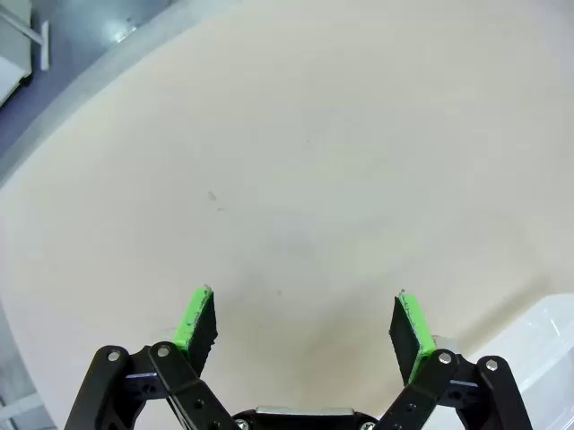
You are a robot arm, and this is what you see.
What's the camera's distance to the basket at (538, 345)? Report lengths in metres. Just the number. 0.2
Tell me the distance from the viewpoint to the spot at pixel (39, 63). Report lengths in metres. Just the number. 1.3
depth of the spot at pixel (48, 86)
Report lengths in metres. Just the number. 1.3
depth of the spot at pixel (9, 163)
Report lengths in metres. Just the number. 1.3
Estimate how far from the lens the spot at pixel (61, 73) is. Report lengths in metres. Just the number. 1.3
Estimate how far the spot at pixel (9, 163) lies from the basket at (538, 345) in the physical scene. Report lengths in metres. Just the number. 2.1
